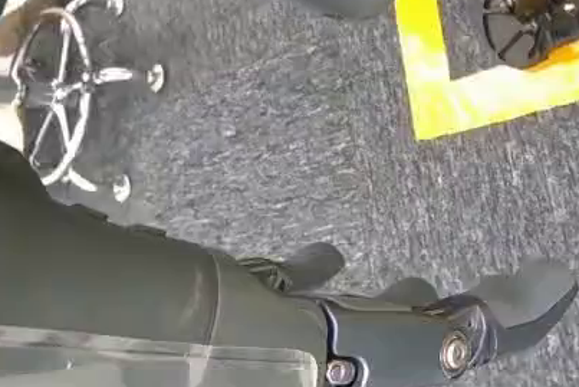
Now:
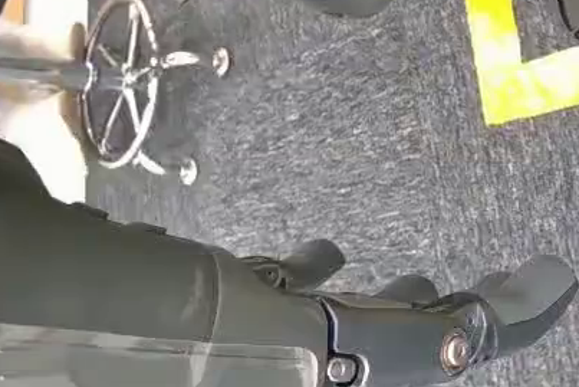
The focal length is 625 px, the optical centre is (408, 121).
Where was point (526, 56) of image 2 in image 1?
[454, 74]
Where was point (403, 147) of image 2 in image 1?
[337, 162]
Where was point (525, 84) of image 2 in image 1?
[452, 101]
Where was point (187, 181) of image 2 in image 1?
[120, 198]
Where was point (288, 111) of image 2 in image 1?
[224, 127]
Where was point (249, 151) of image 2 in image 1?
[184, 167]
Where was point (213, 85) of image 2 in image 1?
[147, 101]
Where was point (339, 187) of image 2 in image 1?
[275, 202]
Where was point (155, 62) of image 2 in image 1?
[88, 78]
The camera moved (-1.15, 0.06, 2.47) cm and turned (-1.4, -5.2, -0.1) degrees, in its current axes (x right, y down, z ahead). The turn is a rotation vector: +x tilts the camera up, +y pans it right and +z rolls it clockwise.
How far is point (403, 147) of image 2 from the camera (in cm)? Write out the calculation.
Same point in image 1: (337, 162)
Lens distortion: small
Without the rotation = (337, 162) rotated by (1.4, 5.2, 0.1) degrees = (394, 146)
Parallax in x = 394 − 403 = -9 px, too small to triangulate
Depth by eye ≈ 77.7 cm
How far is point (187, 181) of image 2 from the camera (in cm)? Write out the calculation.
Same point in image 1: (120, 198)
Lens distortion: small
Without the rotation = (120, 198) rotated by (1.4, 5.2, 0.1) degrees = (187, 180)
Parallax in y = 180 − 181 = -1 px, too small to triangulate
Depth by eye ≈ 107.0 cm
